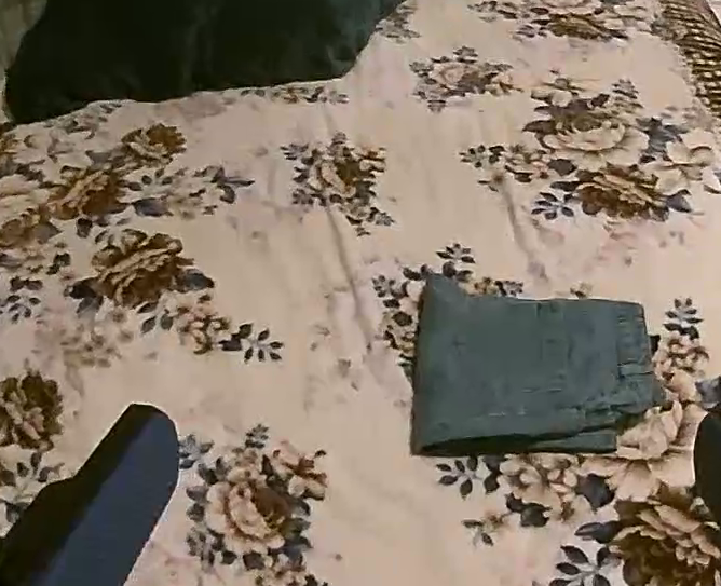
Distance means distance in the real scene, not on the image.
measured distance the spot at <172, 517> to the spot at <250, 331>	277 millimeters
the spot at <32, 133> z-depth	1226 millimeters
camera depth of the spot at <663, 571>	626 millimeters
